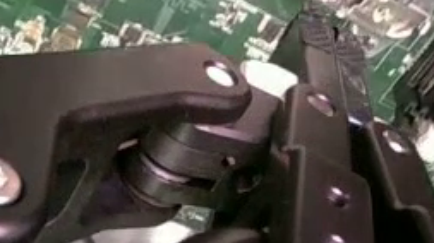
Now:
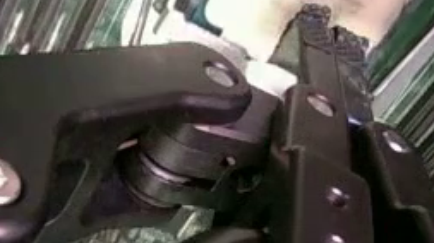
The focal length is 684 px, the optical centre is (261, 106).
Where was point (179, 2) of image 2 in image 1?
out of view
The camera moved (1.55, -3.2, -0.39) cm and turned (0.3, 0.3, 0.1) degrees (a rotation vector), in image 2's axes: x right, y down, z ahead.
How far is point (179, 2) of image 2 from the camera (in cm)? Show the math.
In image 1: out of view, so can't triangulate
Estimated depth: about 17.1 cm
